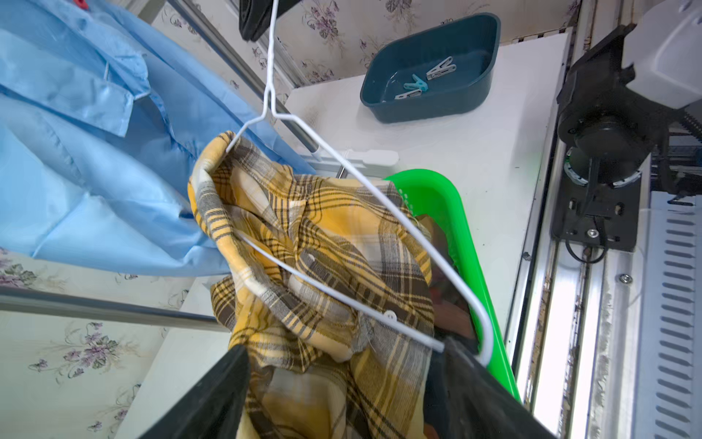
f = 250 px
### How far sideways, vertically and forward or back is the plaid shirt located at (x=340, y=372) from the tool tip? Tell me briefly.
Should be 6mm left, 145mm down and 86mm forward.

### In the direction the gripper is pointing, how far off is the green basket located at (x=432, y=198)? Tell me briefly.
245mm or so.

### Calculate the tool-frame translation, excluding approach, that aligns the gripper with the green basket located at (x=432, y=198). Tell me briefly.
Move the gripper 116mm right and 43mm down.

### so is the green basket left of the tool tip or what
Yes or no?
No.

